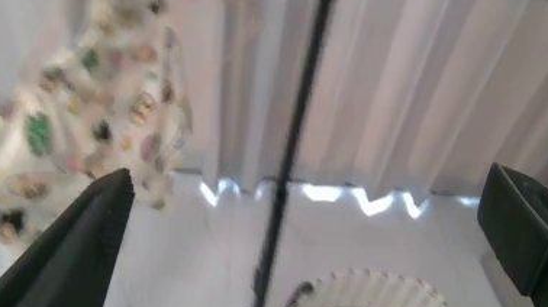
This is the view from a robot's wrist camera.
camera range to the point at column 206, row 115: 1.46 m
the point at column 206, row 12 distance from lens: 1.23 m
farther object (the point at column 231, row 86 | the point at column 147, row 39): The point at column 231, row 86
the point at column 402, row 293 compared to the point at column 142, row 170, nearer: The point at column 142, row 170
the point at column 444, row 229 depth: 1.68 m
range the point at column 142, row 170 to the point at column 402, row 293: 0.63 m
